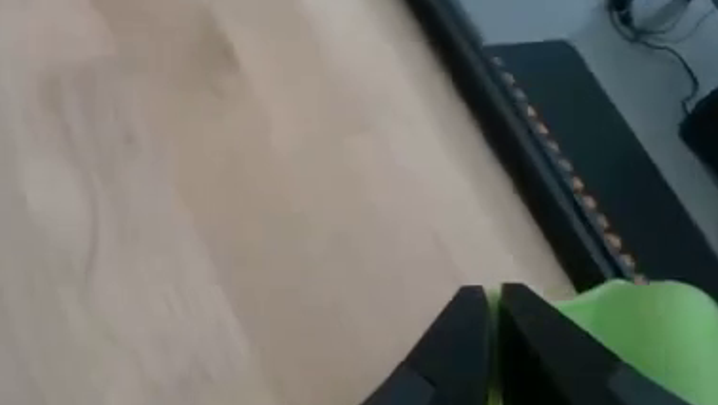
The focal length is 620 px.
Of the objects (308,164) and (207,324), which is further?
(308,164)

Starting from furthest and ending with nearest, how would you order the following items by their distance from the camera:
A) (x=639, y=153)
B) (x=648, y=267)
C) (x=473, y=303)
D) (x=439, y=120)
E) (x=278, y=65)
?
(x=639, y=153) > (x=648, y=267) > (x=439, y=120) > (x=278, y=65) > (x=473, y=303)

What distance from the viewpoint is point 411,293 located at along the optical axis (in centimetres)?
24.3

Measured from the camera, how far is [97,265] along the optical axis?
0.198 m

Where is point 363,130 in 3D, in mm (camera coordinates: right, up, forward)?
(3, 32, 275)

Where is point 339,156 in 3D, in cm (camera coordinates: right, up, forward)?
(-0.8, 1.9, 26.1)

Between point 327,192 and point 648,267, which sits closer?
point 327,192

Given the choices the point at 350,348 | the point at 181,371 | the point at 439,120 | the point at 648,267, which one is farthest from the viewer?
the point at 648,267

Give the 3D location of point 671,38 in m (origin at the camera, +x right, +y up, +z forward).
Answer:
(1.269, 0.665, 2.371)

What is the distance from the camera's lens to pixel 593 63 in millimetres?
2015

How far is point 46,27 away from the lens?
232 millimetres

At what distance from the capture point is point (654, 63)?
2.222 meters

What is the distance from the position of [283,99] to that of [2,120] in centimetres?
10.0

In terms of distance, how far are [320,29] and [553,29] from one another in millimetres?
1900

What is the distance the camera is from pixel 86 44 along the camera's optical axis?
0.773ft

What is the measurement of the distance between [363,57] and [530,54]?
170.7 centimetres

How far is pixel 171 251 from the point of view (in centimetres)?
21.0

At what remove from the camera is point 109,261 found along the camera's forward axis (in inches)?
7.88

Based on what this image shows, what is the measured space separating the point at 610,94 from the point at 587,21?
1.108 ft

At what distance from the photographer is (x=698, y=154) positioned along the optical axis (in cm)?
204.9

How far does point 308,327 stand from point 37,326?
0.081 m

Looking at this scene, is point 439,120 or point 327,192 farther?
point 439,120

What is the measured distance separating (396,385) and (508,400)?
0.026m
